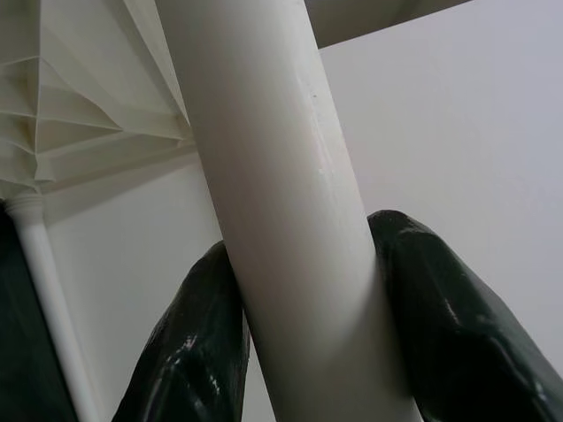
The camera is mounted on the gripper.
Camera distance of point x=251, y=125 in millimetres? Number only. 68
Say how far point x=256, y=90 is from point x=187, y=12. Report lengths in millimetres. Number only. 21
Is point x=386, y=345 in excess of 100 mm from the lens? no
